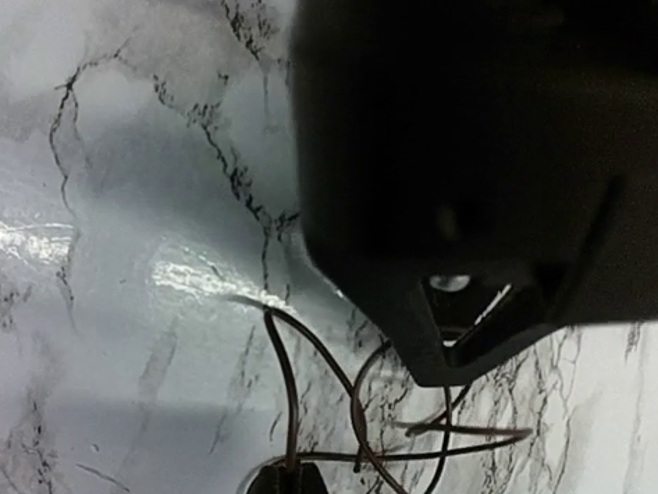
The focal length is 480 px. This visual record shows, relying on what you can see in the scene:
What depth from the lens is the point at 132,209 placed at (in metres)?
0.102

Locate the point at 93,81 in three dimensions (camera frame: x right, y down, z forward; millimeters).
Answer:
(-54, -39, 97)

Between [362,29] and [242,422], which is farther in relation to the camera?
[242,422]

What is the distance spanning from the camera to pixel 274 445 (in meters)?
0.117

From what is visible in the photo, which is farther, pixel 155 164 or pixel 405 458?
pixel 405 458

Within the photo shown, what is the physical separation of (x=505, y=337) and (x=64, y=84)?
11.2cm

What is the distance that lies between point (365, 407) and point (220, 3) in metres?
0.114

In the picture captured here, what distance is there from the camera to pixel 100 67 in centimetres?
9.7

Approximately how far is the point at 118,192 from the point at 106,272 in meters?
0.018

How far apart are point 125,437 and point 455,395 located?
97 mm

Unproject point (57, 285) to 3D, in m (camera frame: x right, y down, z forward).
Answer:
(-0.060, 0.009, 0.095)

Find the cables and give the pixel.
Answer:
(292, 393)

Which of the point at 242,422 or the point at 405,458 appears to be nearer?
the point at 242,422

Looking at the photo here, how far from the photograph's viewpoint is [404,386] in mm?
134

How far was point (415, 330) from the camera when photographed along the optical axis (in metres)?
0.086

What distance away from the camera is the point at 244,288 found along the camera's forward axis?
0.372 ft

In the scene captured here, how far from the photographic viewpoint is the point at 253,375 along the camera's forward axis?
0.115 metres

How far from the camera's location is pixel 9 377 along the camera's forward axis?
0.089 metres
